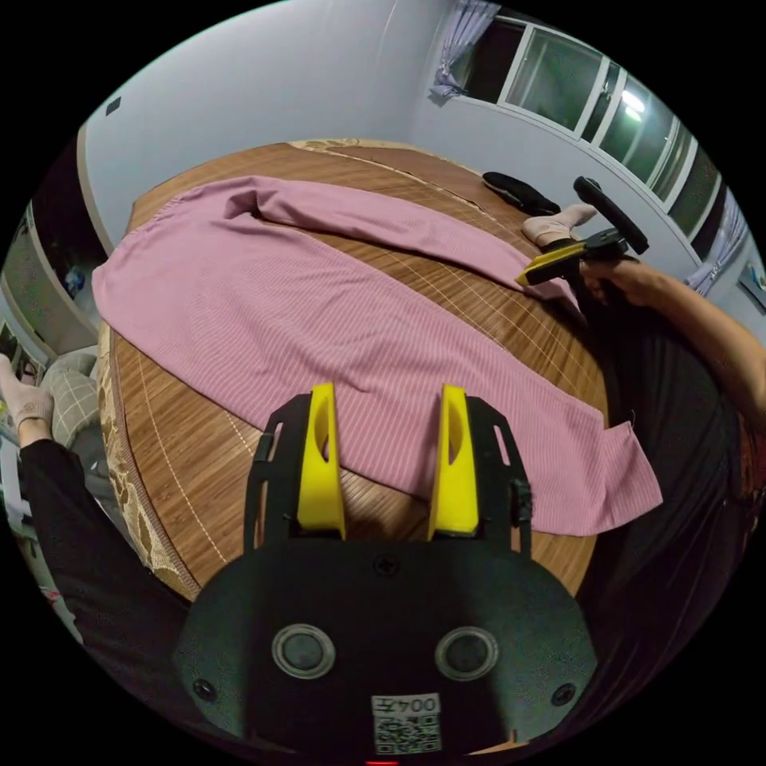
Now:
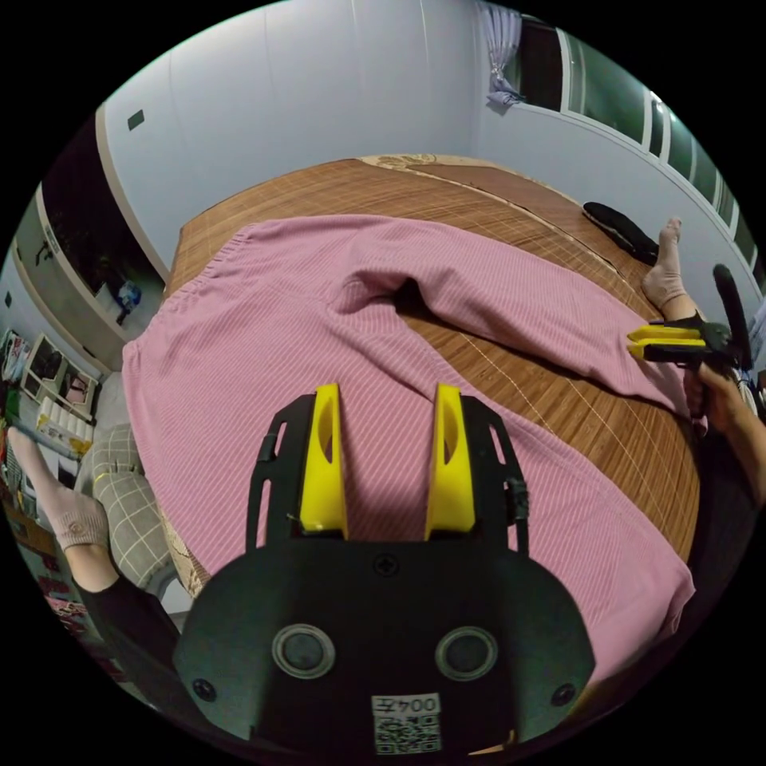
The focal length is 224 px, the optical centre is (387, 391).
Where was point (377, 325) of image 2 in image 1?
[244, 223]
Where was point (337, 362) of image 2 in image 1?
[219, 240]
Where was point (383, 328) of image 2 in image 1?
[247, 224]
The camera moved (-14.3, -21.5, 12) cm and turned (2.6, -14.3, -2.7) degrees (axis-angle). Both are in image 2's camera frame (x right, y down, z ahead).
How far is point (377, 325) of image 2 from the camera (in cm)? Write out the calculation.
Match in image 1: (244, 223)
Lens distortion: too large to triangulate
Estimated depth ≈ 21.3 cm
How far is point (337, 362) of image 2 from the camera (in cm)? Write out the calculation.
Match in image 1: (219, 240)
Lens distortion: too large to triangulate
Estimated depth ≈ 20.1 cm
